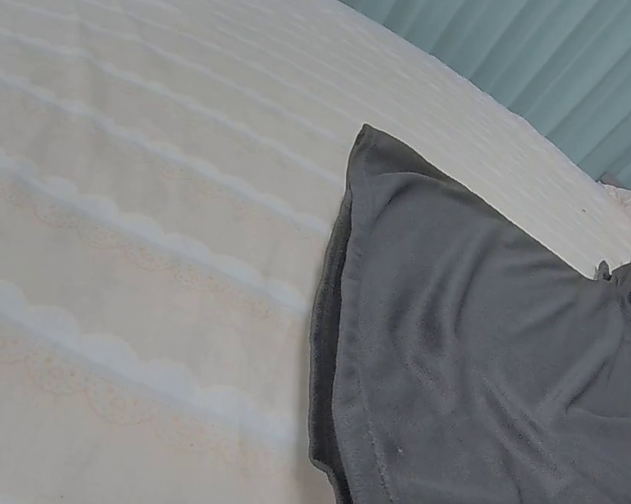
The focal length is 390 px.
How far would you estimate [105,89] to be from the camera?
1.003 ft

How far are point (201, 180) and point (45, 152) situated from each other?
0.331 feet

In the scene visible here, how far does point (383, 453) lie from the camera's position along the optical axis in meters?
0.16

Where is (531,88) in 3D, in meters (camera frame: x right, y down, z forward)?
(0.840, -0.715, 1.465)

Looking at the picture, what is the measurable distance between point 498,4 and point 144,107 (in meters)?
1.54

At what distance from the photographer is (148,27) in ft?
1.42

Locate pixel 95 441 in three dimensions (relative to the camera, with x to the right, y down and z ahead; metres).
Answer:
(-0.086, 0.066, 0.130)

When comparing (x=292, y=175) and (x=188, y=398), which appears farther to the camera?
(x=292, y=175)

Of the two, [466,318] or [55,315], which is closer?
[55,315]

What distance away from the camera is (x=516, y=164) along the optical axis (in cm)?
71.9

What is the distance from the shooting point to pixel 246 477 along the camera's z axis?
0.462 ft

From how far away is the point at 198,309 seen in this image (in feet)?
0.63

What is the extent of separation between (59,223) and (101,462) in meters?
0.13

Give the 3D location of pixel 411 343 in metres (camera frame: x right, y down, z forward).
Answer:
(0.056, 0.053, 0.221)

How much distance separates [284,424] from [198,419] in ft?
0.12

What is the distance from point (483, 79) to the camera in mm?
1503

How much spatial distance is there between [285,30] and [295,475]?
67.6 cm

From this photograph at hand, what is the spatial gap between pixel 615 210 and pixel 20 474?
143.2 centimetres

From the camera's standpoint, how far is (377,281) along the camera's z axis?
0.25m

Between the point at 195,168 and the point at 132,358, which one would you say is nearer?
the point at 132,358

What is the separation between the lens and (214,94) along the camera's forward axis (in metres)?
0.37

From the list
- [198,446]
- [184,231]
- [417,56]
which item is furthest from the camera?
[417,56]

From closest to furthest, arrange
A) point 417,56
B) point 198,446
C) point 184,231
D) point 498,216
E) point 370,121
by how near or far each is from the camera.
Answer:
point 198,446 < point 184,231 < point 498,216 < point 370,121 < point 417,56
